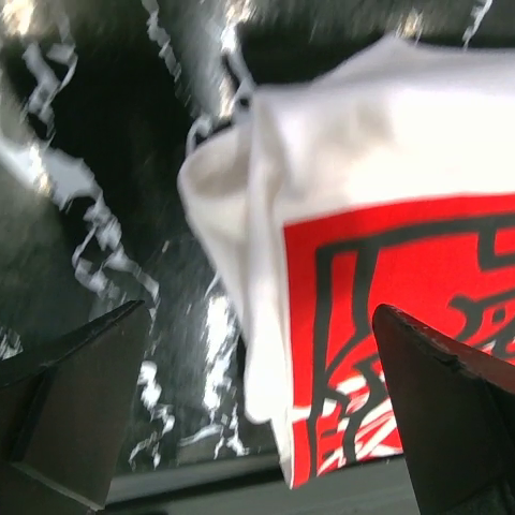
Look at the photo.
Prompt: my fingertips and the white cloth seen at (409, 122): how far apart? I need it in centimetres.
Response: 7.9

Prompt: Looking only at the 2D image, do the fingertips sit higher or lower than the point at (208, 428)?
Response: higher

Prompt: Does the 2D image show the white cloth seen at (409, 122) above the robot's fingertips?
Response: yes

